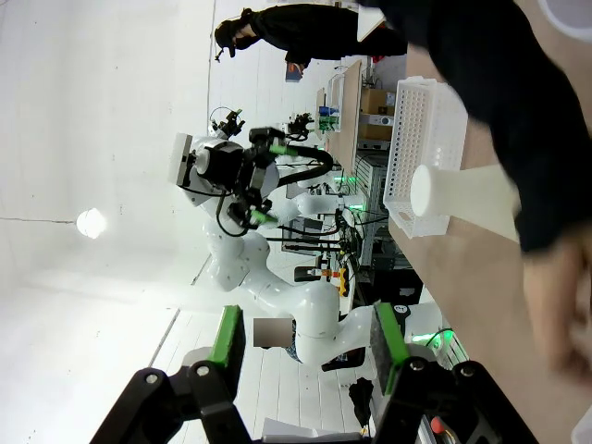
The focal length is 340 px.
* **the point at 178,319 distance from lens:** 3543 mm.
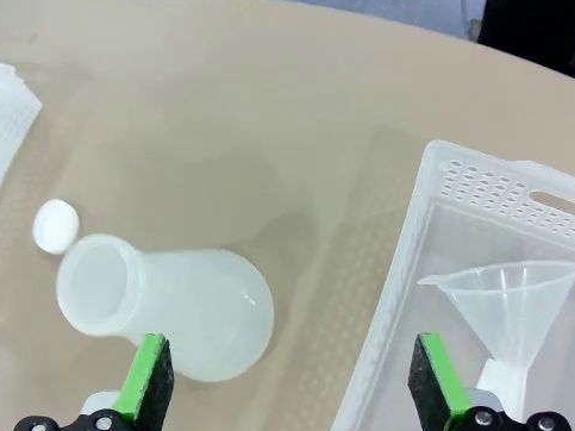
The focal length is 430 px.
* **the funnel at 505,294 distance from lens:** 298 mm.
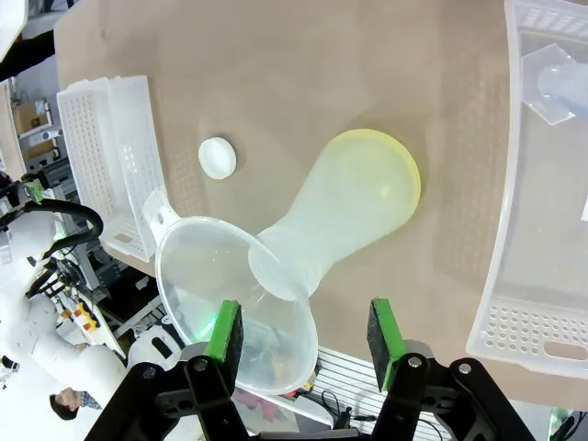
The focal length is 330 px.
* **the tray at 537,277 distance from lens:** 268 mm.
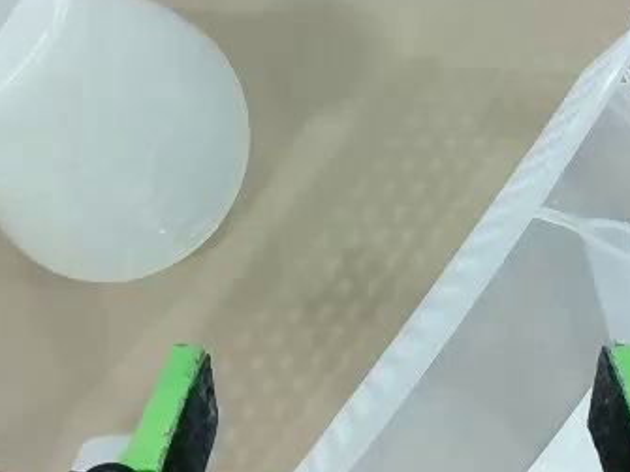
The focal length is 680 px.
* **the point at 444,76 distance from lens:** 270 mm.
